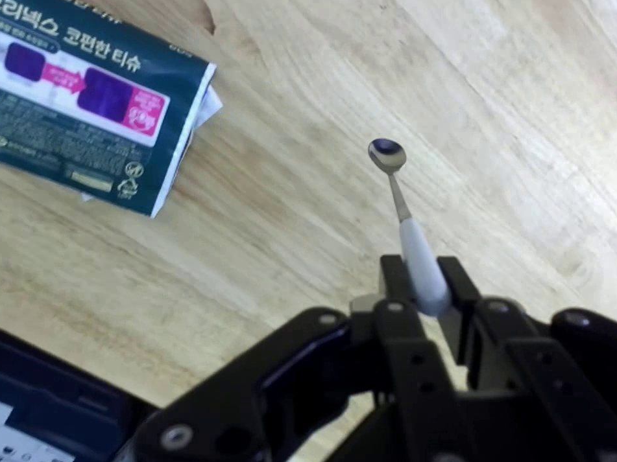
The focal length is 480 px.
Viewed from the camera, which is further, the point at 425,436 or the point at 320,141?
the point at 320,141

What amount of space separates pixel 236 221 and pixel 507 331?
0.282m

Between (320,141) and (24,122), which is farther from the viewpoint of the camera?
(320,141)

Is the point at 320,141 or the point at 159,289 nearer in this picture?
the point at 320,141

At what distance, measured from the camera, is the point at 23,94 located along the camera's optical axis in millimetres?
292

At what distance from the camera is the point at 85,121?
0.303m

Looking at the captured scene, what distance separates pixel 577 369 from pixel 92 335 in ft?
1.253

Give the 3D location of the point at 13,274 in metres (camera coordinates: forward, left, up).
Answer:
(0.366, 0.217, -0.032)

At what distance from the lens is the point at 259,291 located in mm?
399

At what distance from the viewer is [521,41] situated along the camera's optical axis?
349 millimetres

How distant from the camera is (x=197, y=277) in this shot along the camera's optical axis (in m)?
0.387

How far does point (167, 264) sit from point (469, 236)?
0.828 ft

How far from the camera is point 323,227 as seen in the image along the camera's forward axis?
1.263 feet

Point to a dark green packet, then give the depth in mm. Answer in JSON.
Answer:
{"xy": [62, 102], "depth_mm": 297}

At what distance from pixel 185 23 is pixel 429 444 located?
1.031ft

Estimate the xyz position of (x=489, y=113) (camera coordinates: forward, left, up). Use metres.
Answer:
(0.367, -0.142, 0.092)

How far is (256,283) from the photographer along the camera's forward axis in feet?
1.299

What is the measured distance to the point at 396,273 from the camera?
0.496 feet
